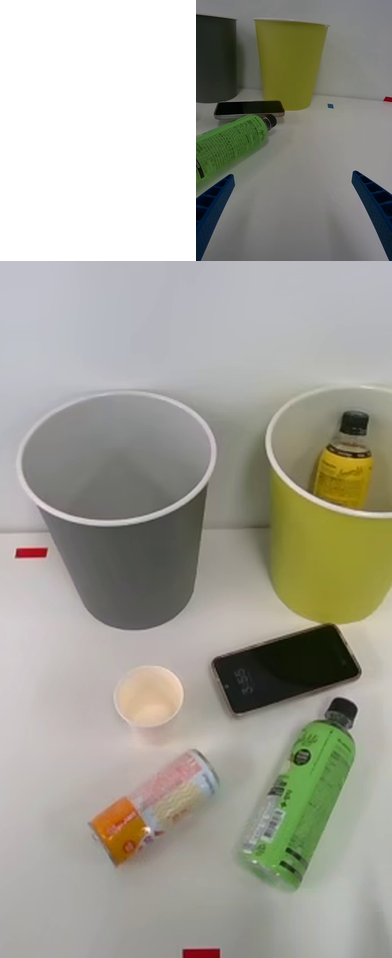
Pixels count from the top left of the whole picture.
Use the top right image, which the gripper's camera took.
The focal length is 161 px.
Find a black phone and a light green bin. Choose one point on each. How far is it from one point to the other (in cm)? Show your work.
Black phone: at (249, 109), depth: about 38.9 cm
Light green bin: at (290, 65), depth: about 41.2 cm
Offset in the image plane: about 15.3 cm
Depth offset = 41.2 - 38.9 = 2.3 cm
Straight-line distance = sqrt(offset in the image plane^2 + depth offset^2) = sqrt(15.3^2 + 2.3^2) = 15.5 cm
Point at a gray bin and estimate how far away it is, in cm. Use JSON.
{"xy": [214, 61], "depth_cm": 44.2}
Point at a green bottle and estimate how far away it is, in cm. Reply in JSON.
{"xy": [231, 142], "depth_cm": 25.0}
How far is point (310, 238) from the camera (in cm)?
18.6
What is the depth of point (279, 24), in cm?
35.4
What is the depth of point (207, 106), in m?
0.47
